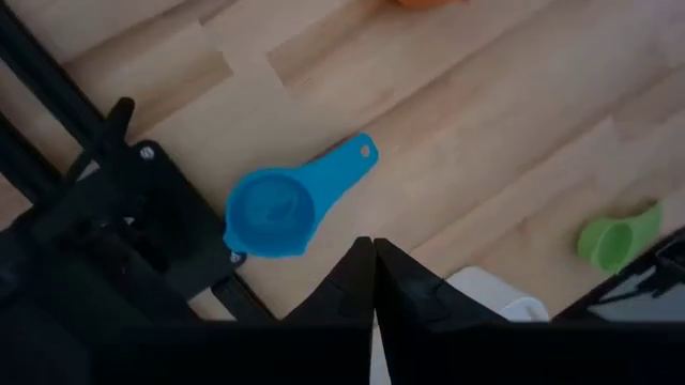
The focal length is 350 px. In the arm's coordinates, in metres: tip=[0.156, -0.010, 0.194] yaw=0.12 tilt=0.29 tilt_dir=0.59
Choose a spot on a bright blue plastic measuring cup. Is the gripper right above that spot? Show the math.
Bright blue plastic measuring cup: at (282, 199)
Going straight down, the gripper lands at: (302, 174)
Offset right in the picture ≈ -0.015 m
Offset up in the picture ≈ -0.025 m
Picture right, in the arm's axes = (cos(yaw), sin(yaw)) = (cos(0.12), sin(0.12)) = (0.993, 0.120)
Picture up, in the arm's axes = (-sin(yaw), cos(yaw)) = (-0.120, 0.993)
Move = offset right * picture right + offset up * picture up = -0.015 * (0.993, 0.120) + (-0.025) * (-0.120, 0.993) = (-0.012, -0.027) m
New position = tip + move = (0.156, -0.010) + (-0.012, -0.027) = (0.144, -0.037) m
Distance to move = sqrt((-0.012)^2 + (-0.027)^2) = 0.030 m
Lined up (within 0.02 m)? 0.030 >= 0.02, so no
